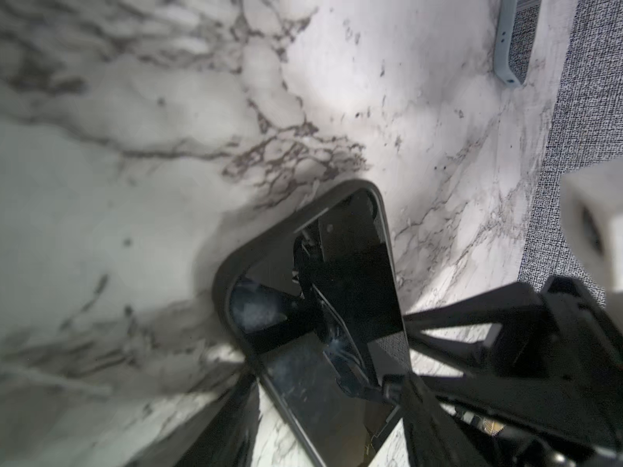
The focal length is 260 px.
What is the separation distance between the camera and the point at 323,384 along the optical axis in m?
0.109

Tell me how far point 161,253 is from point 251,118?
0.144 ft

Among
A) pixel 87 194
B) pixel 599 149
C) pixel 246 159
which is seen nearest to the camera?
pixel 87 194

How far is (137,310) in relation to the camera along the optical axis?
69 mm

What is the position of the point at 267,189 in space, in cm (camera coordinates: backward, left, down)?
(-8.8, 1.4, -1.3)

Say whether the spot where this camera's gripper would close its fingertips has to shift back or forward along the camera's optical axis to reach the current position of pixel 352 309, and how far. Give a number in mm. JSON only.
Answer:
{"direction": "forward", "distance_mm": 18}

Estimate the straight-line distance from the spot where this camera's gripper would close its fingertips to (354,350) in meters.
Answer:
0.028

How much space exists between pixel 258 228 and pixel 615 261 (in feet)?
0.359

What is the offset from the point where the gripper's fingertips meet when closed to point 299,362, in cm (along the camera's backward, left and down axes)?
(-0.7, 0.9, -0.6)

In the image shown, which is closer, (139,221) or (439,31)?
(139,221)

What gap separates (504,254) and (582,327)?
0.307m

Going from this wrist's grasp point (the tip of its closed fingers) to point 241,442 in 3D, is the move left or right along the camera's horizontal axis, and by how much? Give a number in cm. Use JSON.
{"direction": "left", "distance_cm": 2.8}

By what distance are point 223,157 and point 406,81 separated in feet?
0.340

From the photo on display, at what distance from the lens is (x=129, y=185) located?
64mm

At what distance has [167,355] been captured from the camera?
7.5 cm

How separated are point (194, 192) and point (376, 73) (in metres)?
0.091

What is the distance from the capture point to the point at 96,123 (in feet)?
0.191

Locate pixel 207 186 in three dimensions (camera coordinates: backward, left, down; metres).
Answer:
(-0.075, 0.029, -0.012)

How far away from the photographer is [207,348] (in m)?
0.083

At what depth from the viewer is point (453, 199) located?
7.86 inches

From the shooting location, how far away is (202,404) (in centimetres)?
8.5

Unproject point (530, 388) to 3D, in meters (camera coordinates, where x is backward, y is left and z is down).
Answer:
(-0.097, -0.087, 0.058)

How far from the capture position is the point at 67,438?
64 mm

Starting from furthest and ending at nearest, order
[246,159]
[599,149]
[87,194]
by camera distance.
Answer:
[599,149], [246,159], [87,194]

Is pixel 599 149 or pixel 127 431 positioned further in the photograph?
pixel 599 149

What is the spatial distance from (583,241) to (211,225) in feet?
0.411
